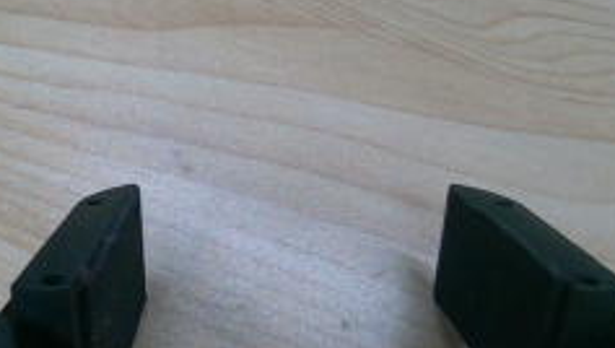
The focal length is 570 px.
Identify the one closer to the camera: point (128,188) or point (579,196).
That's point (128,188).
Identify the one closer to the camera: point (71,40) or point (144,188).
That's point (144,188).
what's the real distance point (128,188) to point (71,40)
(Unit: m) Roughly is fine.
Estimated: 0.06 metres.
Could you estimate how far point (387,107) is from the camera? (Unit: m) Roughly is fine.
It's 0.13 metres away.
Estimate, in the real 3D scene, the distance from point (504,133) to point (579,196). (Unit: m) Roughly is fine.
Somewhere around 0.02 metres.
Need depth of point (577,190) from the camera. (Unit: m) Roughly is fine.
About 0.12 metres.
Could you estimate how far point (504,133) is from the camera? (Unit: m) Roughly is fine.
0.13 metres.
